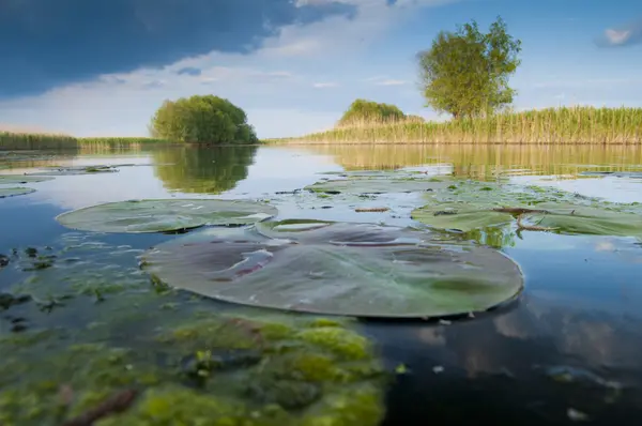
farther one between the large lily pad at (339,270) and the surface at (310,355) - the large lily pad at (339,270)
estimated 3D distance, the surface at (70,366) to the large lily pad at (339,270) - 0.175 m
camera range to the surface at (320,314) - 0.328 m
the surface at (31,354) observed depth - 0.306 m
